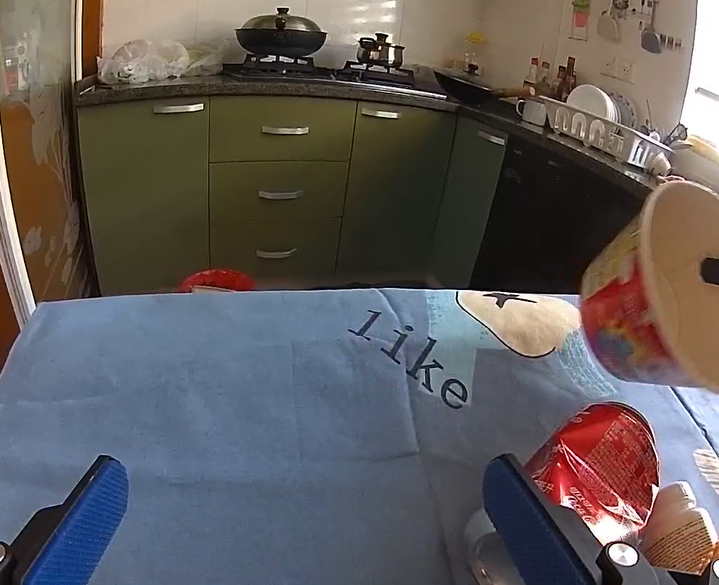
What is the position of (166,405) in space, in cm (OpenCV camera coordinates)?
(-10.1, 5.9, 20.8)

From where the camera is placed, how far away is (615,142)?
45.20 inches

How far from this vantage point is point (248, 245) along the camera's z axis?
4.786 ft

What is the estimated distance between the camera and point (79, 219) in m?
1.166

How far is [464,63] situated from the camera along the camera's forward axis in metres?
1.766

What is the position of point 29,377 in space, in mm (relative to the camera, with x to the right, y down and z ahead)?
(-186, 44, 192)

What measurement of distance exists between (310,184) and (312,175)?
3.1 centimetres

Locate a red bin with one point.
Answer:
(218, 279)

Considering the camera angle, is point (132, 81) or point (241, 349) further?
point (132, 81)

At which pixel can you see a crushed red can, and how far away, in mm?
[597,478], 155 mm

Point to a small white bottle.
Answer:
(678, 527)

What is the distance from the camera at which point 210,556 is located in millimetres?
151

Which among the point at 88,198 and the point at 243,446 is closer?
the point at 243,446

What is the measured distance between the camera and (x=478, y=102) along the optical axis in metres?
1.604

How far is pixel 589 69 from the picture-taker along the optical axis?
144.4 centimetres

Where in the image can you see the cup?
(686, 293)

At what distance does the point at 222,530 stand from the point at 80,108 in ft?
4.251

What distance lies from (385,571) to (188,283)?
128.9 centimetres

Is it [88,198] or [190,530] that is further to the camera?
[88,198]

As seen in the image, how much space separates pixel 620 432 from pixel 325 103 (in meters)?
1.338

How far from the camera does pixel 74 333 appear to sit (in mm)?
226
